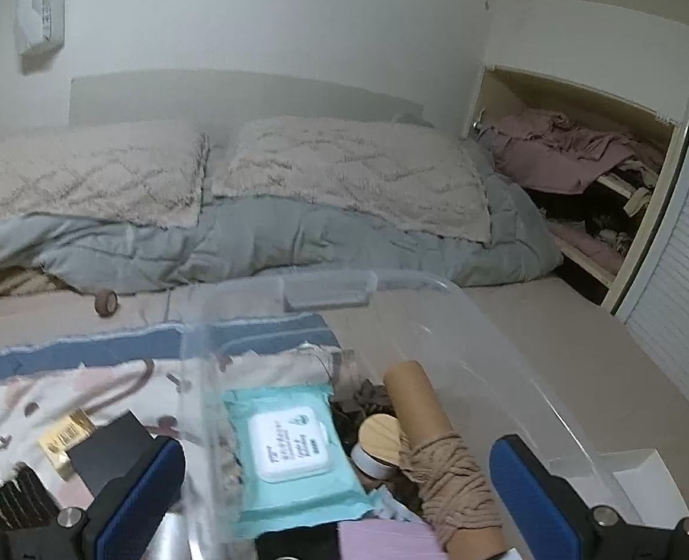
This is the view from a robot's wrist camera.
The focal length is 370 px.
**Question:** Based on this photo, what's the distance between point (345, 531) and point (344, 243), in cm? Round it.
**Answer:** 62 centimetres.

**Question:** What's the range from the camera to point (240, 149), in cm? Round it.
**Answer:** 79 centimetres.

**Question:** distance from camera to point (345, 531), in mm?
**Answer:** 216 millimetres.

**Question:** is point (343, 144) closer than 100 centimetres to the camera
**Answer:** Yes.

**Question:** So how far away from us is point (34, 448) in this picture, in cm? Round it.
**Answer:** 28 centimetres.

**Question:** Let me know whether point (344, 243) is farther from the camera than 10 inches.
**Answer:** Yes.

